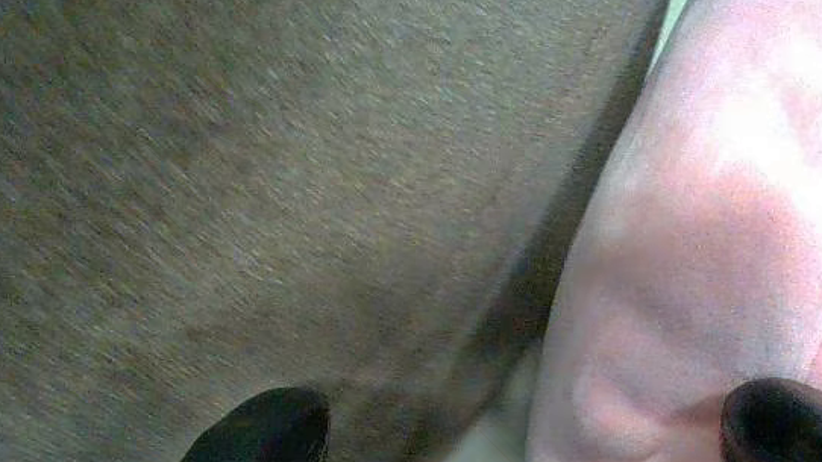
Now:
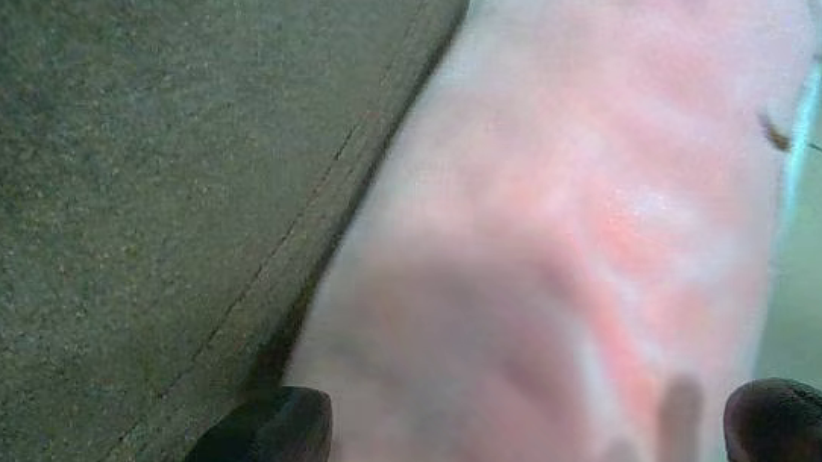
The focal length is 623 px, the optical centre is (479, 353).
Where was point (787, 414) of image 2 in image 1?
on the gripper
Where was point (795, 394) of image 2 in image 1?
on the gripper
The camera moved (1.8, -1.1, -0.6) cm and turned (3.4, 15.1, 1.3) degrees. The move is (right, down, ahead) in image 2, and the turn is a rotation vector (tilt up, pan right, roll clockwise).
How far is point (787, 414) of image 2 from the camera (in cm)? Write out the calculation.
In image 1: it moves with the camera, so can't triangulate
Depth by eye ≈ 8.9 cm
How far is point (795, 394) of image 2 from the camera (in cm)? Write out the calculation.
In image 1: it moves with the camera, so can't triangulate
Depth by eye ≈ 9.5 cm
